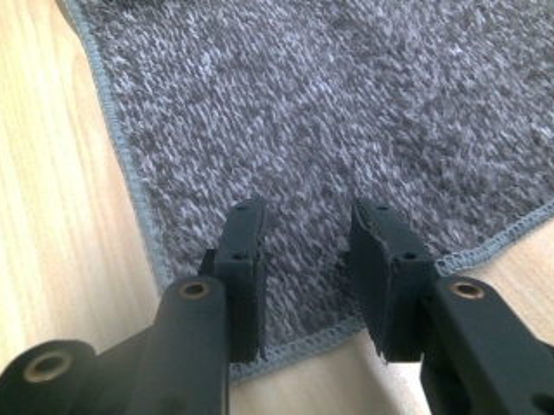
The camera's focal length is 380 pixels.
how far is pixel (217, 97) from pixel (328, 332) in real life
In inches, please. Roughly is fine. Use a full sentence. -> From pixel (328, 332) to pixel (217, 97) it is 3 in.
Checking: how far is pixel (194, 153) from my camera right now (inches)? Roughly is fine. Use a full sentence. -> The distance from the camera to pixel (194, 153) is 5 in.
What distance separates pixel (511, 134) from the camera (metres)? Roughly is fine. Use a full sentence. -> From where the picture was taken, pixel (511, 134) is about 0.13 m away.
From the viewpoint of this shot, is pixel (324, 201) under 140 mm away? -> yes
